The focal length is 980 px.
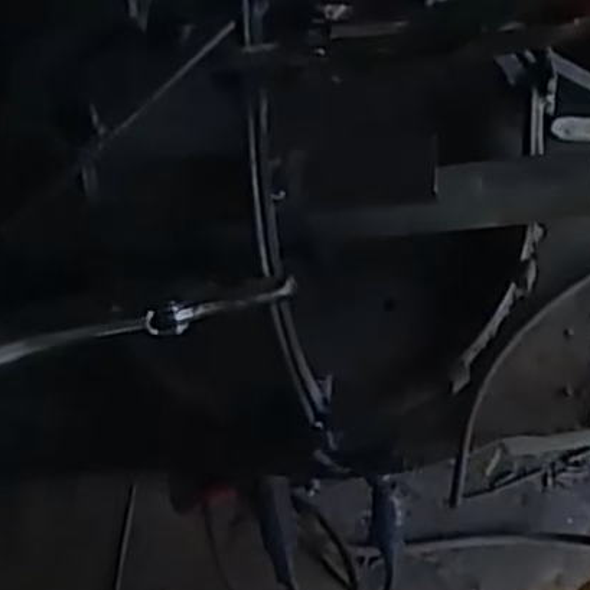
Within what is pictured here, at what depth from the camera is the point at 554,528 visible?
48.80 inches

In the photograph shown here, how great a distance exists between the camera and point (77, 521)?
1.387 metres

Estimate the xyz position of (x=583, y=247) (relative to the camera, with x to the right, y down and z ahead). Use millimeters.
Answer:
(145, -24, 481)

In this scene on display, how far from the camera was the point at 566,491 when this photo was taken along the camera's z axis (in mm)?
1247

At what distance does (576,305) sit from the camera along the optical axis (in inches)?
18.57

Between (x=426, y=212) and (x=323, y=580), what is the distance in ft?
2.879

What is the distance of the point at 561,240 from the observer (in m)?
0.484

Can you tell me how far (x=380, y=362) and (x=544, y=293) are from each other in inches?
3.54

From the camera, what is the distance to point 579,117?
1.635 ft

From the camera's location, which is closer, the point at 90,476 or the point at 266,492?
the point at 266,492

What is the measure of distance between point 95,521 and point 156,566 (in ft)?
0.361

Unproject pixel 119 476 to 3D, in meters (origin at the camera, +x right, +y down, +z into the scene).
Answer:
(-0.234, 0.243, 1.374)

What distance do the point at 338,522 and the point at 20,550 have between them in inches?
17.39

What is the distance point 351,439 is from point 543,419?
96 millimetres

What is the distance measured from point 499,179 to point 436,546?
2.913ft

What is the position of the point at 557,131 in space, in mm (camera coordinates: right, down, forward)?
(137, -85, 497)

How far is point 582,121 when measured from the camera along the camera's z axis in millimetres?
496

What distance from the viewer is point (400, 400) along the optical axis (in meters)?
0.496

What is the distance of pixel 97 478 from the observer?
4.531 feet
